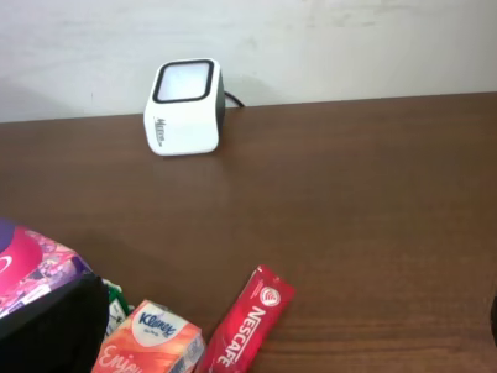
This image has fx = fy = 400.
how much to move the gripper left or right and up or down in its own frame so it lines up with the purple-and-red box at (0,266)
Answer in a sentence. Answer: To center the purple-and-red box at (0,266) on the tool axis, the gripper moves 20.7 centimetres to the left and 11.7 centimetres down.
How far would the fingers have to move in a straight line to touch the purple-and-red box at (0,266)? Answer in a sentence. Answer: The purple-and-red box at (0,266) is located 27.7 centimetres from the end effector's fingertips.
